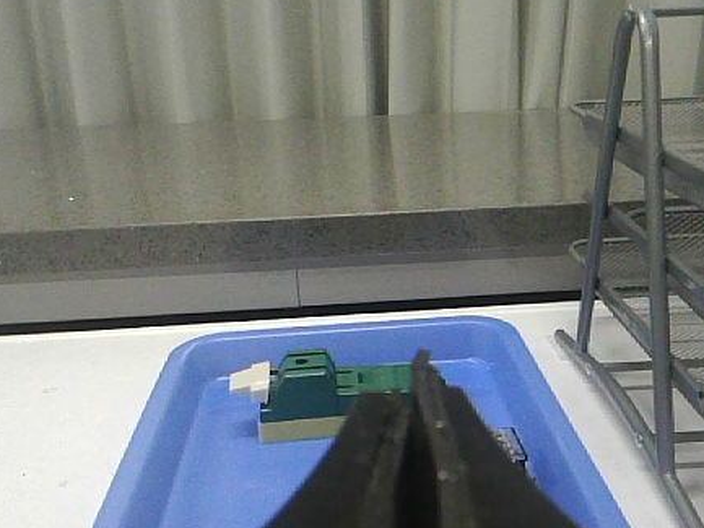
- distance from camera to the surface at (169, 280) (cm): 73.1
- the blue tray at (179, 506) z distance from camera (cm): 47.0
